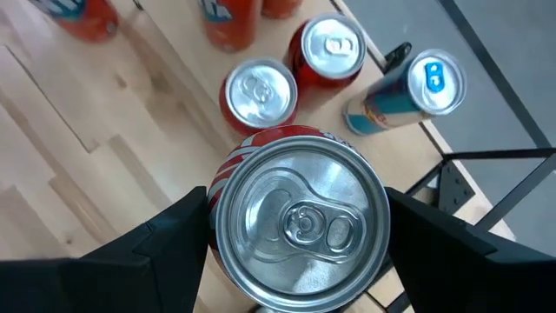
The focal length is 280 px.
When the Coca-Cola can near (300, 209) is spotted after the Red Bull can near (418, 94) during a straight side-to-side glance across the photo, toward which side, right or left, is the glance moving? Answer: Left.
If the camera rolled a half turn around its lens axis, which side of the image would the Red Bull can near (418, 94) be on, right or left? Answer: Left.
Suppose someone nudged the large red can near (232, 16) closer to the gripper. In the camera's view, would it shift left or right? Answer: Right.
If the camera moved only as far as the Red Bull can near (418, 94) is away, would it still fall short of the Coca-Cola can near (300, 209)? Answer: No.
